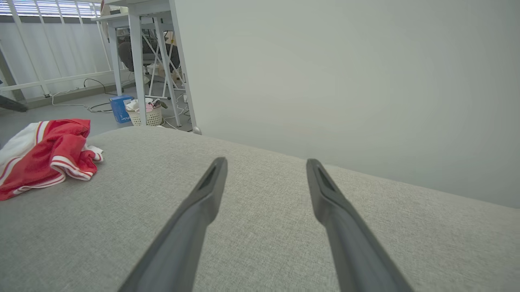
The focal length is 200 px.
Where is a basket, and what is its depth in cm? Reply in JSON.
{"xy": [154, 116], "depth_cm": 147.1}
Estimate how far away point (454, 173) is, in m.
0.423
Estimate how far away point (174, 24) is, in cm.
66.9
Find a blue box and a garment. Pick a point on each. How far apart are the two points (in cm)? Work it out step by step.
Blue box: pixel (118, 100), depth ≈ 156.7 cm
Garment: pixel (46, 153), depth ≈ 30.6 cm
Offset in the image plane ≈ 85.9 cm
Depth offset = 156.7 − 30.6 = 126.1 cm
Total distance = √(offset in the image plane² + depth offset²) = √(85.9² + 126.1²) = 152.6 cm
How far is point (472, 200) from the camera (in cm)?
27.3
